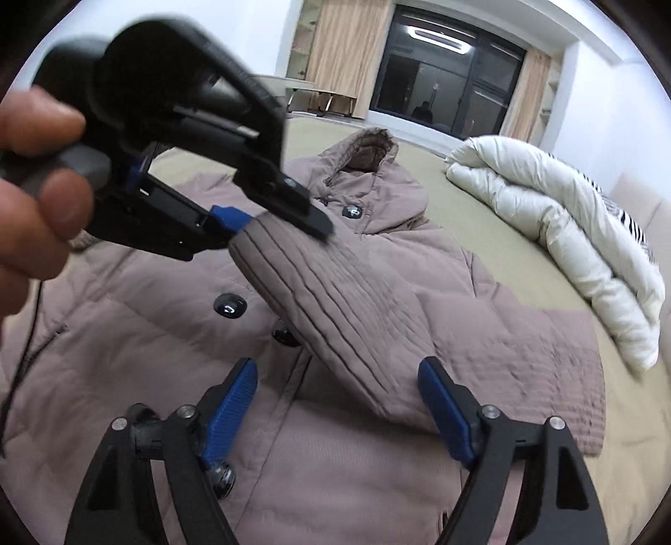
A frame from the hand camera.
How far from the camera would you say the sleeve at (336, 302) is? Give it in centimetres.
Around 12.1cm
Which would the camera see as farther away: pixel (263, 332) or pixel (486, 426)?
Pixel (263, 332)
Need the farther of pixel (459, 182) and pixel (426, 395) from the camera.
Pixel (459, 182)
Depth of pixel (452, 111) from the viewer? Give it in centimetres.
Around 202.6cm
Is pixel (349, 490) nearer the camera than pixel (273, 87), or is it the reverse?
Pixel (349, 490)
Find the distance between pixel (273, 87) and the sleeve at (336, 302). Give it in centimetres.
Around 221.9cm
